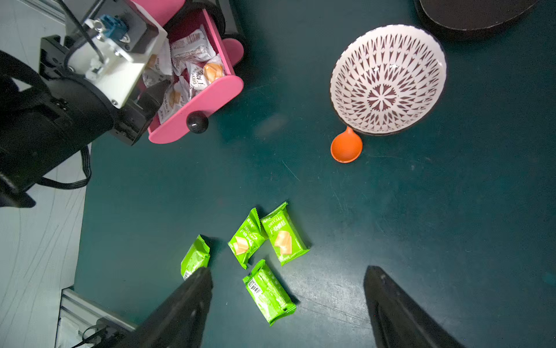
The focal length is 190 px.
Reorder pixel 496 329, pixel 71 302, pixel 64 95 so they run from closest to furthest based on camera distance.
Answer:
1. pixel 64 95
2. pixel 496 329
3. pixel 71 302

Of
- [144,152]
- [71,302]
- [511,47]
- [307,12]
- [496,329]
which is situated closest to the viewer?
[496,329]

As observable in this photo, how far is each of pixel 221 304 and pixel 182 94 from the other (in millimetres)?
325

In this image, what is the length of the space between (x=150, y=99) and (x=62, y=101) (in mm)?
77

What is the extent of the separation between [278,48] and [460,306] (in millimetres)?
419

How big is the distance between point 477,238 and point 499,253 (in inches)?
0.85

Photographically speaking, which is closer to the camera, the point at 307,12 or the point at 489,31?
the point at 489,31

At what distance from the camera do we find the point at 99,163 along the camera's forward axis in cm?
55.0

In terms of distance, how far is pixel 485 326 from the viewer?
0.20m

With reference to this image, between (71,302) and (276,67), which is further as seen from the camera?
(71,302)

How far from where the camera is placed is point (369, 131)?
0.21m

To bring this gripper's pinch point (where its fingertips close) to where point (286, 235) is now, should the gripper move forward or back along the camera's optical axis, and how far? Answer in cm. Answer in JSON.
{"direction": "forward", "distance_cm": 18.8}

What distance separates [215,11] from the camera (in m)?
0.28

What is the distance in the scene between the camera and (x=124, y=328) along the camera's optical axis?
16.78 inches

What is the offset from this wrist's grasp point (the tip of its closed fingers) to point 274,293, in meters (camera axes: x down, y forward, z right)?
(0.117, 0.190, -0.011)

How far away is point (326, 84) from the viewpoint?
30.3cm

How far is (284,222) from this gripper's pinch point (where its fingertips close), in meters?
0.19

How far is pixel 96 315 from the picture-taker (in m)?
0.48

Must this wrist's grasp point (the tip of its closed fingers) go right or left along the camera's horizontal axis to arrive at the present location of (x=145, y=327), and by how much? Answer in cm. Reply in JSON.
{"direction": "left", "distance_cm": 4.5}

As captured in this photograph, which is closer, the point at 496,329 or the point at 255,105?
the point at 496,329

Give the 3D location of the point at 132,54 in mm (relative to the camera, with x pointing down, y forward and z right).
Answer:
(-111, 199, -154)

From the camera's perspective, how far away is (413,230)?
23.8 cm

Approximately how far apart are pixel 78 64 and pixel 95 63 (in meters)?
0.01

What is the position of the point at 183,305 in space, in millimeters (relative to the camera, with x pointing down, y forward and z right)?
(49, 76, -39)

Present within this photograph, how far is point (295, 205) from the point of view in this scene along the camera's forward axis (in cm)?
30.0

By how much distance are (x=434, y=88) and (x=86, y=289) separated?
0.83 metres

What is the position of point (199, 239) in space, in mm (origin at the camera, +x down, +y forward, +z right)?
(119, 360, -152)
